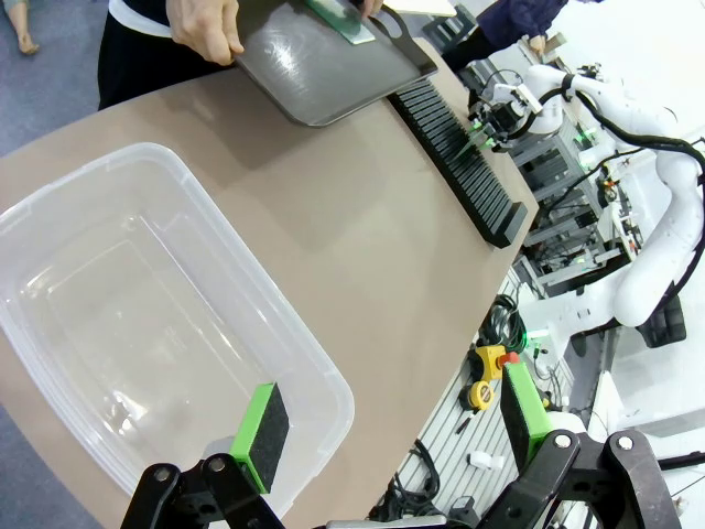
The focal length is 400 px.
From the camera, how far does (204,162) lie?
467mm

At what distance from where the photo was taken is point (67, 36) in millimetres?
1210

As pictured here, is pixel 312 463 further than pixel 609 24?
No

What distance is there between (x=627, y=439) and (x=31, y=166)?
0.512 meters

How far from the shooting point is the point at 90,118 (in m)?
0.380

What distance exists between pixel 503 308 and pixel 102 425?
948mm

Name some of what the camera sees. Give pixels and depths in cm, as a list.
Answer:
- box (166, 160): 32.8 cm

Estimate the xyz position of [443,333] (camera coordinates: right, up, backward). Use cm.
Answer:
(15.0, -10.3, -64.1)

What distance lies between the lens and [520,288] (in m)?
1.116

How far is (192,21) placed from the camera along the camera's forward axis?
35.5 centimetres

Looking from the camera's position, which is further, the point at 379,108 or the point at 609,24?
the point at 609,24

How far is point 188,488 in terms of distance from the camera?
9.4 cm

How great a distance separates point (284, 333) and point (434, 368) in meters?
0.314

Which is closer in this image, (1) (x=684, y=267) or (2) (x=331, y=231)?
(2) (x=331, y=231)

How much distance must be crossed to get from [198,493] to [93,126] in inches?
17.91

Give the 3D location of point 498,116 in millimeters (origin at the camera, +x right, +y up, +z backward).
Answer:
(352, 372, -872)

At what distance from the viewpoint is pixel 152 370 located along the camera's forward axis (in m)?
0.356

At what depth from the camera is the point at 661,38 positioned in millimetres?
2218
